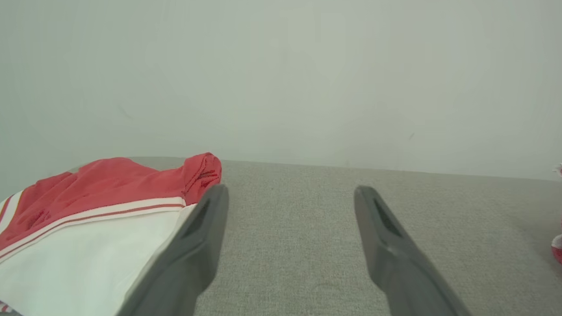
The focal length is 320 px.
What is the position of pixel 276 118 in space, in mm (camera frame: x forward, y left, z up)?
(615, 9, 77)

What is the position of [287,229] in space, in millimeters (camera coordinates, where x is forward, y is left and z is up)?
(310, -6, -70)

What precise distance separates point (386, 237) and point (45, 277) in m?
0.245

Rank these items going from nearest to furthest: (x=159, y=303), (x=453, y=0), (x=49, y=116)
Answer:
1. (x=159, y=303)
2. (x=453, y=0)
3. (x=49, y=116)

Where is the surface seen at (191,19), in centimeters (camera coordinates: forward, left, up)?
(54.7, 15.6, 23.9)

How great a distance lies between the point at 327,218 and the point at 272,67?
34.1 centimetres

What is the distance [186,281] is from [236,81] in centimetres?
54.5

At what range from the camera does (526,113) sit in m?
0.600

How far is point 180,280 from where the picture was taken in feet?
0.238

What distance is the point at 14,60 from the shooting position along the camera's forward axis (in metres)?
0.585

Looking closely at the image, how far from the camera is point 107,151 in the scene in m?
0.655

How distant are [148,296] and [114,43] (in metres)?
0.619

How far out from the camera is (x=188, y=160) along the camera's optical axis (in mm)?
331

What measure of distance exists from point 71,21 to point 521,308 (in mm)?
738

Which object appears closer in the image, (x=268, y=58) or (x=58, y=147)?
(x=268, y=58)

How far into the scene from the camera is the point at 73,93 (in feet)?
1.996

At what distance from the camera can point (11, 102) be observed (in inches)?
24.40

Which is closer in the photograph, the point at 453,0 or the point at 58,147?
the point at 453,0

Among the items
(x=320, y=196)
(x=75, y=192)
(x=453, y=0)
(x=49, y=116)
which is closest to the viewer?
(x=75, y=192)

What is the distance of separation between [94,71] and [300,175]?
1.484 ft

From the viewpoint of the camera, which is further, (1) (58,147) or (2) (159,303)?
(1) (58,147)

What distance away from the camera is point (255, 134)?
2.066ft

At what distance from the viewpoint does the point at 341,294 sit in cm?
24.1
